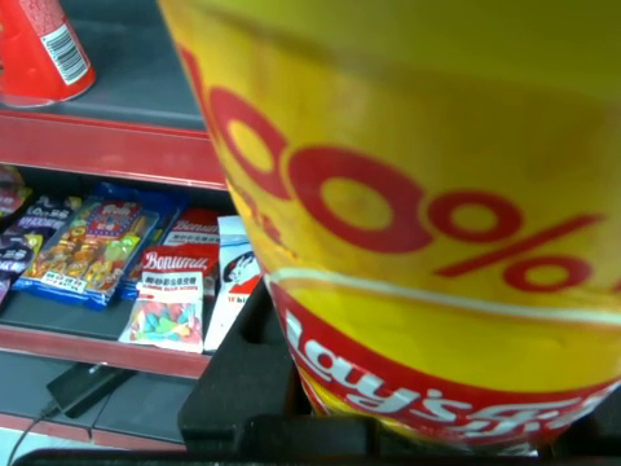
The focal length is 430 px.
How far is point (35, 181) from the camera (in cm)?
83.1
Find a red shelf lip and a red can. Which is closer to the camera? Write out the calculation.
Red shelf lip: at (135, 150), depth ≈ 30.4 cm
Red can: at (22, 47), depth ≈ 27.4 cm
Compare the depths: 27.4 < 30.4
Closer: red can
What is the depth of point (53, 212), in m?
0.782
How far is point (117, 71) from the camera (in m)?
0.339
